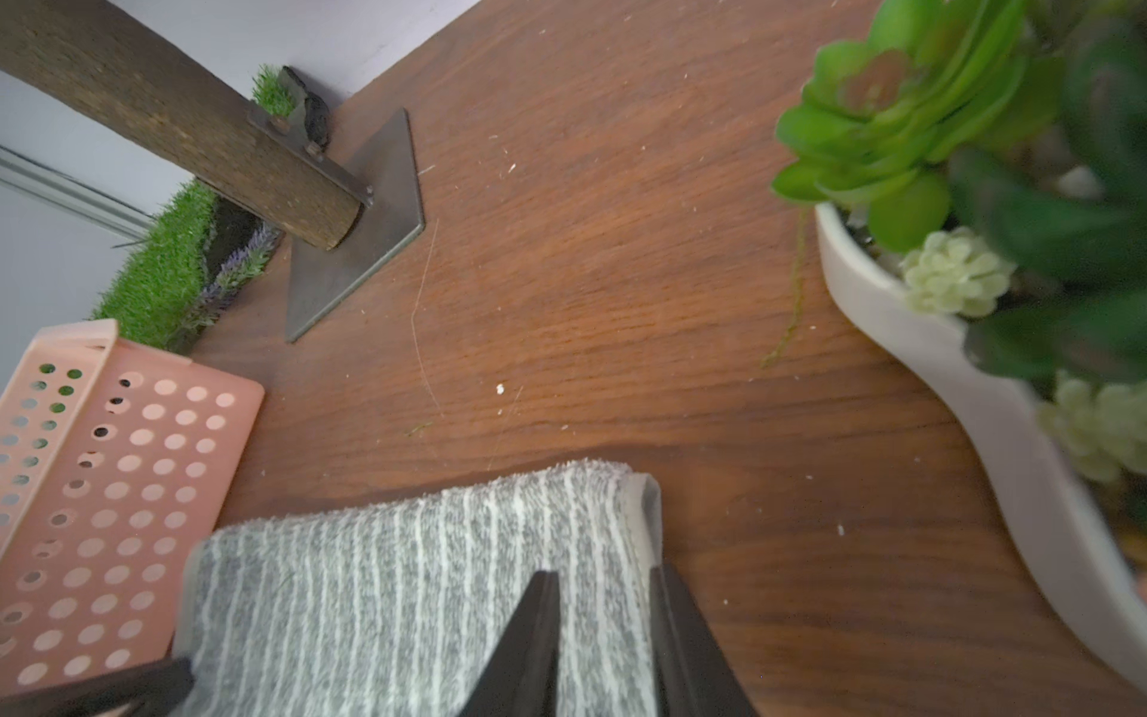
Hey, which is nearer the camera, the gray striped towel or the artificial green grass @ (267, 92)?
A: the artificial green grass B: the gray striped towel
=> B
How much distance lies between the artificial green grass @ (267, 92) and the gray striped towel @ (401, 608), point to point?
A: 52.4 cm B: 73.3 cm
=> A
